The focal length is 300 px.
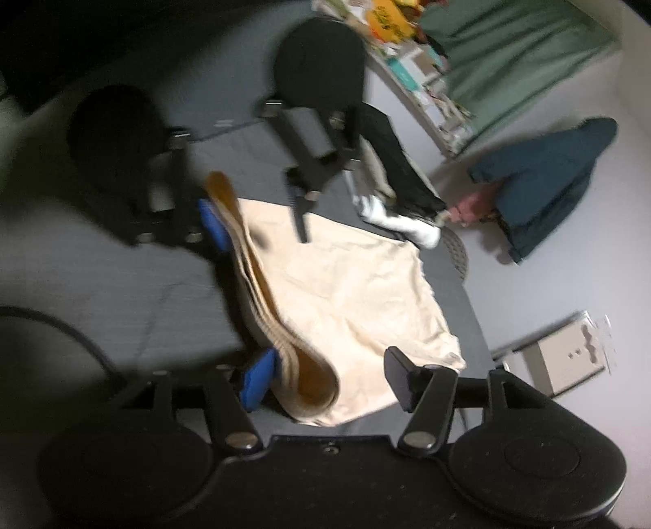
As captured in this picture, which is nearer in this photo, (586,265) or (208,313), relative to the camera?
(208,313)

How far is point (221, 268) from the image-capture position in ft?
0.661

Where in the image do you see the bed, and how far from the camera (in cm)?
[122,293], 14.1 cm

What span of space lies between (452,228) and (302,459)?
183.3 centimetres

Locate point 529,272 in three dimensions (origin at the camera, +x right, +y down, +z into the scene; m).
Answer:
(1.106, -0.046, 1.426)

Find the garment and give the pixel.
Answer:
[346,297]

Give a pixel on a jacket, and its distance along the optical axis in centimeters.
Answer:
(545, 179), 108.2 centimeters

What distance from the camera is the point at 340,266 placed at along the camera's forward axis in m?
0.285

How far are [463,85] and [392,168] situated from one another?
1.283 m

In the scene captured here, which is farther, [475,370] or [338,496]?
[475,370]

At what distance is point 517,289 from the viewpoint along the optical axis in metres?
1.473

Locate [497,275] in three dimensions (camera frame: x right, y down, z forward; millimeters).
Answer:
(951, -33, 1554)

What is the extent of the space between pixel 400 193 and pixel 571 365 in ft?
4.993

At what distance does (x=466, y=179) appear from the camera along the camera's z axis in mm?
1500

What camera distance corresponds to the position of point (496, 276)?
1.557 metres

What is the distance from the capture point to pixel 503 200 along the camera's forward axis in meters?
1.184

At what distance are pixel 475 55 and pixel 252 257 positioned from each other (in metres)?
1.733

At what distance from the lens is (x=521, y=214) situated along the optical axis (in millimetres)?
1218

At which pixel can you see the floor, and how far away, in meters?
(570,277), 1.269 meters

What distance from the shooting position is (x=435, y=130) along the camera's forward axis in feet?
3.808

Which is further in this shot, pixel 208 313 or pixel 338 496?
pixel 208 313
